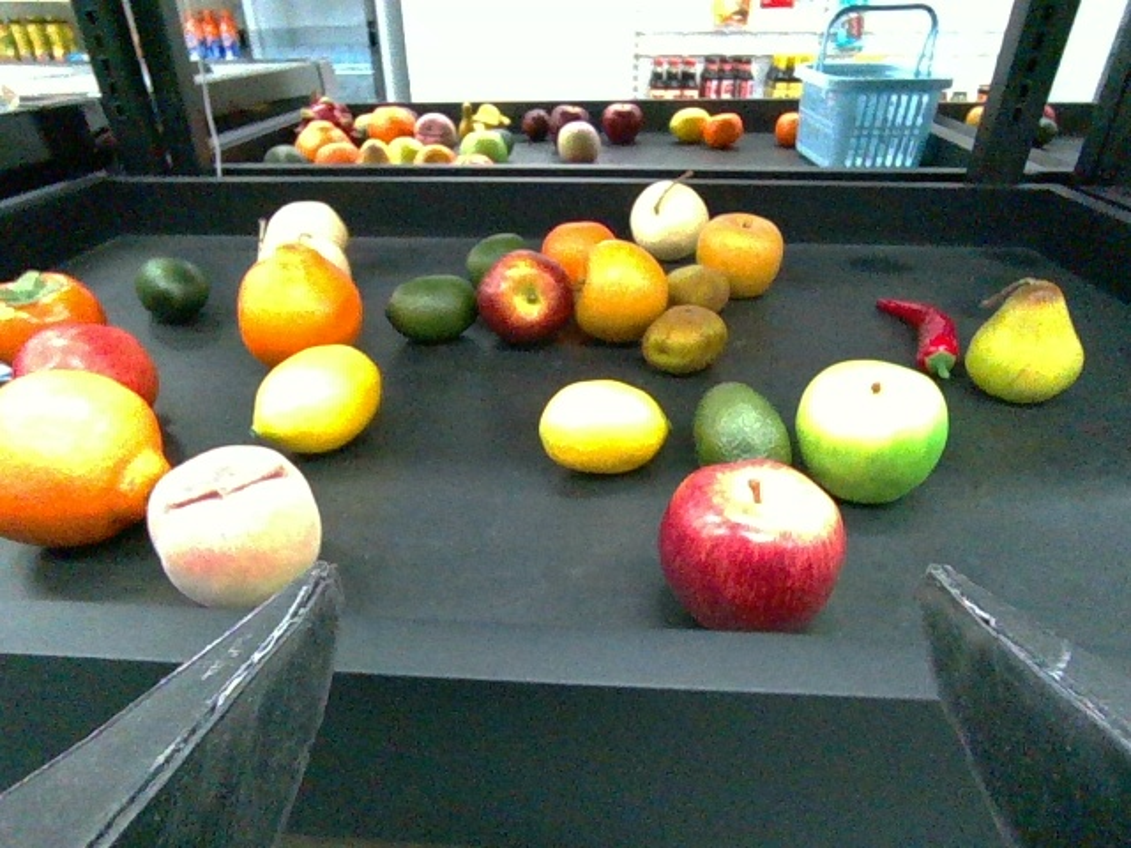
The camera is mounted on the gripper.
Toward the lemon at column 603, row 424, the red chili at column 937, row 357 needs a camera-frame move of 276 mm left, 56 mm down and 125 mm back.
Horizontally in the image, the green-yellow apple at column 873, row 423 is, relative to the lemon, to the right.
